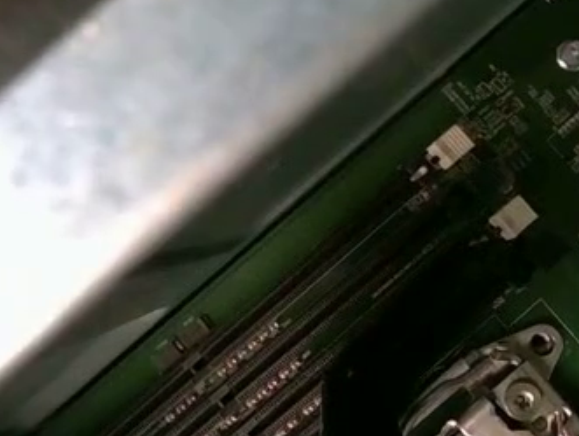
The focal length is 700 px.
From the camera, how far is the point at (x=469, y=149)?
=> 15.1 cm
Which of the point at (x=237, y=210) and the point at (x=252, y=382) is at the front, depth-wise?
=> the point at (x=237, y=210)
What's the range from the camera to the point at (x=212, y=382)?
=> 17.4 cm
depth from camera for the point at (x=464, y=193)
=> 15.6 cm
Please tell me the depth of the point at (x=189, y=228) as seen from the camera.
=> 10.0 cm
